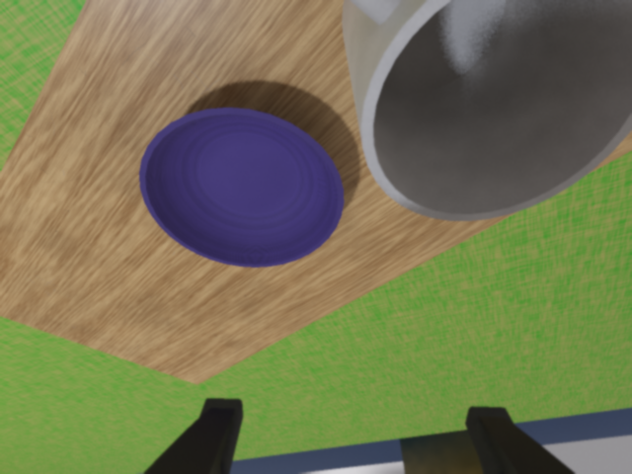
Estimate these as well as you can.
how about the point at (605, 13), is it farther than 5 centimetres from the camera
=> Yes.
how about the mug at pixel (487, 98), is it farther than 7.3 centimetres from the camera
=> Yes.
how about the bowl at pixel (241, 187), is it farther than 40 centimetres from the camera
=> No.
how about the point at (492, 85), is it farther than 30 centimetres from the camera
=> No.
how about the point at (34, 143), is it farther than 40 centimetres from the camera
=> No.
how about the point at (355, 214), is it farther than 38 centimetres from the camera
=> No.
